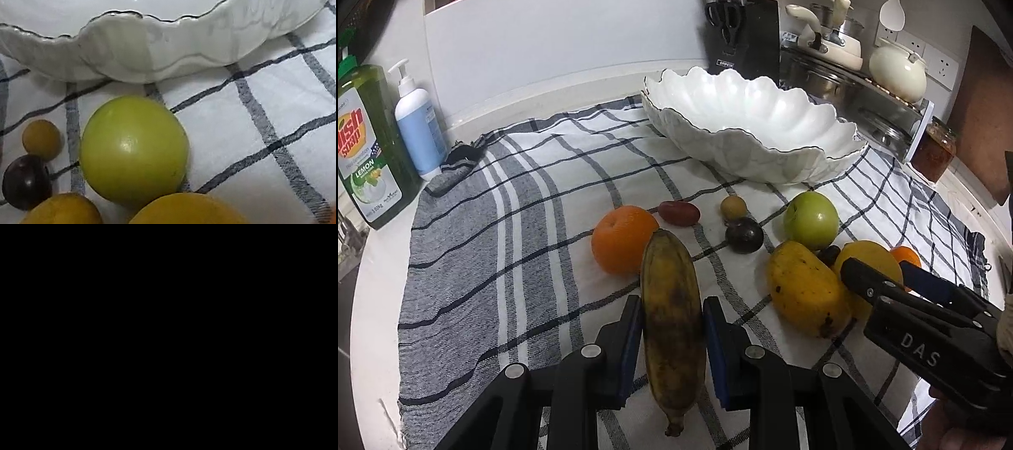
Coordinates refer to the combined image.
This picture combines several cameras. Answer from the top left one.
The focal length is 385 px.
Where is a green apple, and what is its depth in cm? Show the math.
Location: (134, 149)
Edge pixels: (82, 174), (182, 127)
Span in pixels = √((182 − 82)² + (174 − 127)²) = 110 px
Real span ≈ 4.7 cm
Distance = focal length × real span ÷ span in pixels = 385 × 4.7 ÷ 110 = 16.4 cm
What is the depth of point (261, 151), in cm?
19.2
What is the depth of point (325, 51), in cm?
24.5
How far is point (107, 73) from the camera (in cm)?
19.8
